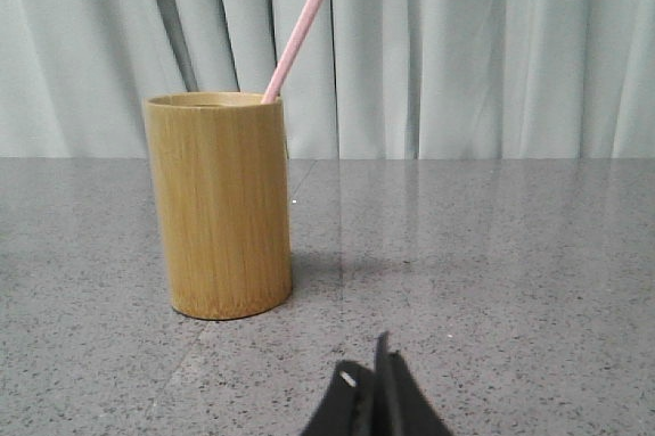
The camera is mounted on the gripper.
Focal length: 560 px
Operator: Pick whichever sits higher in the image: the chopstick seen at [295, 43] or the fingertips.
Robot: the chopstick seen at [295, 43]
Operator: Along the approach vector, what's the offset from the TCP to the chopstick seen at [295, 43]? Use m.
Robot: 0.245 meters
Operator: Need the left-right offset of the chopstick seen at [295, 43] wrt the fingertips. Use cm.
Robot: 4.2 centimeters left
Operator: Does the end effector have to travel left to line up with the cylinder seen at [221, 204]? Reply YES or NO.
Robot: YES
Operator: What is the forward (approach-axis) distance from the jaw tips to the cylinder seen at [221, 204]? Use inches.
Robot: 8.4 inches
